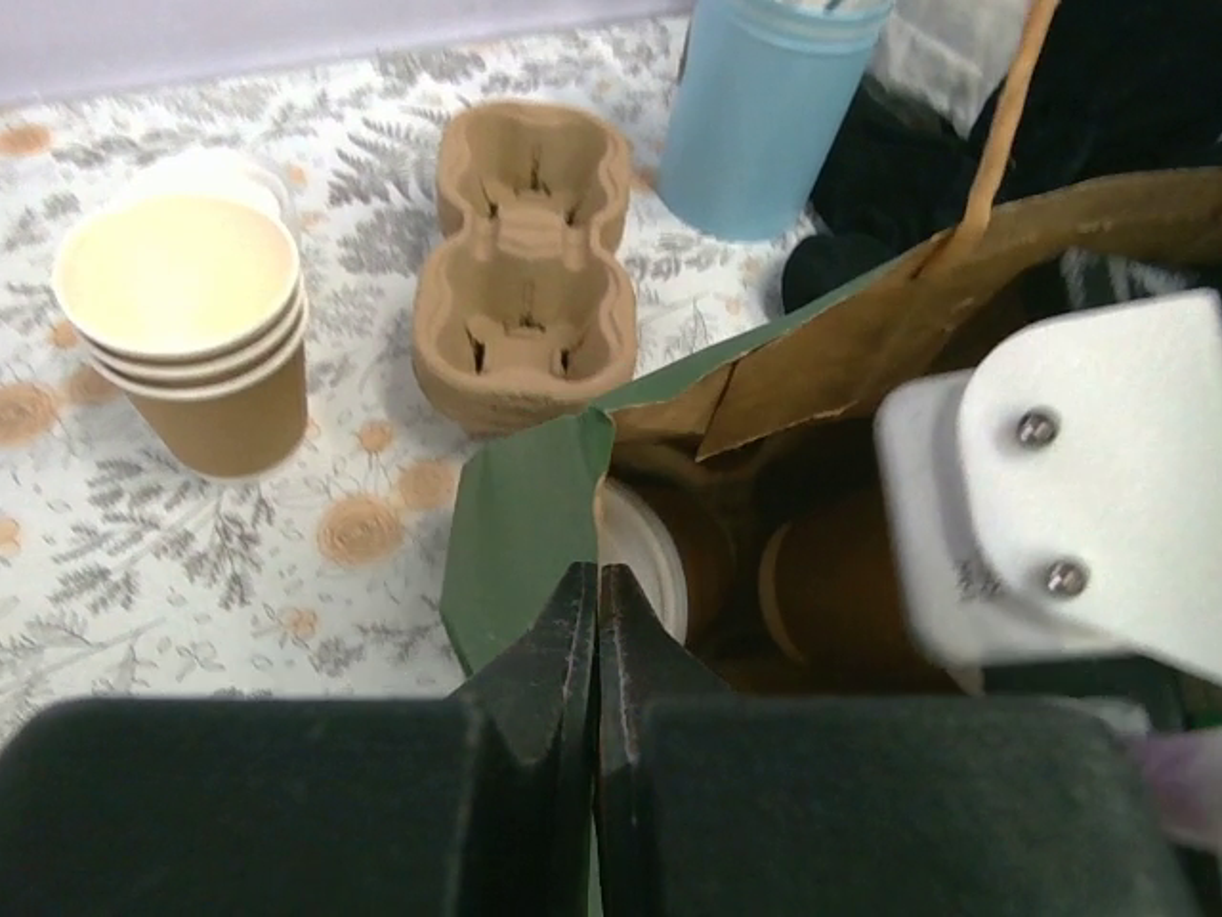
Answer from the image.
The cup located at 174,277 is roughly 8.9 cm across.
